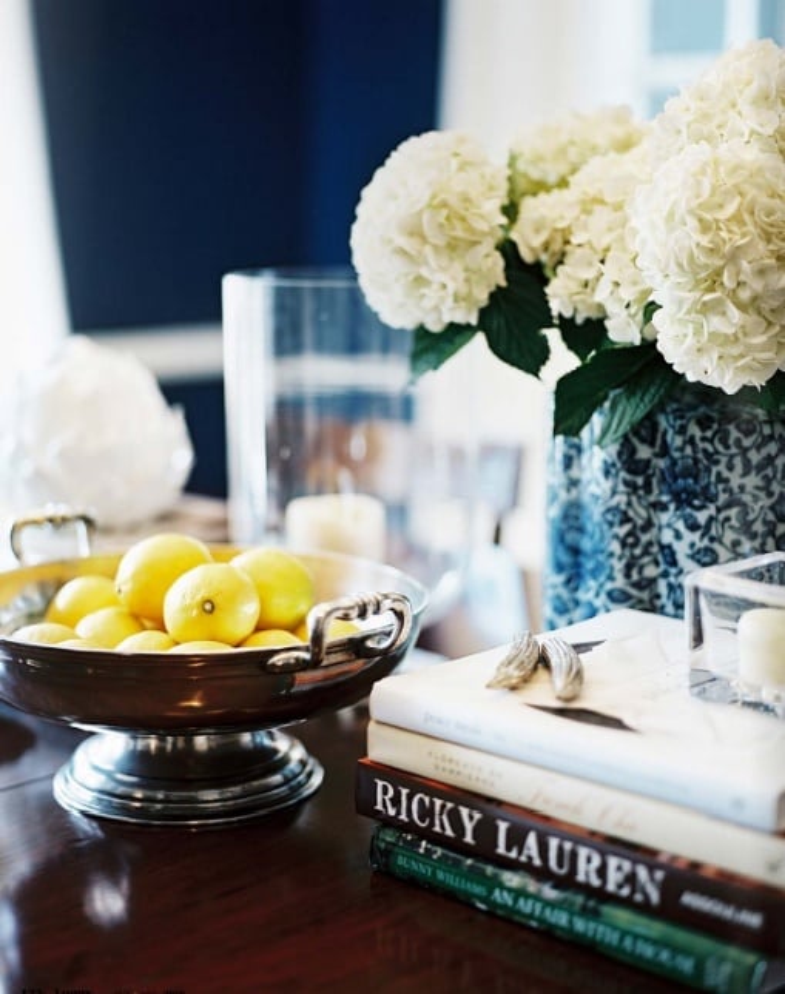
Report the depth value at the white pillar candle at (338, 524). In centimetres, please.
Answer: 176.3
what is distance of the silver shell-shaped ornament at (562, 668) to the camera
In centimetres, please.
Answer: 121.2
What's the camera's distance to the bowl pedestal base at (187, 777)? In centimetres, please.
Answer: 131.0
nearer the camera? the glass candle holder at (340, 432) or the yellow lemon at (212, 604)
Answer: yellow lemon
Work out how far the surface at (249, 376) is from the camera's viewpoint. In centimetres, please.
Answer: 176.6
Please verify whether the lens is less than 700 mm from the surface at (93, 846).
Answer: Nope
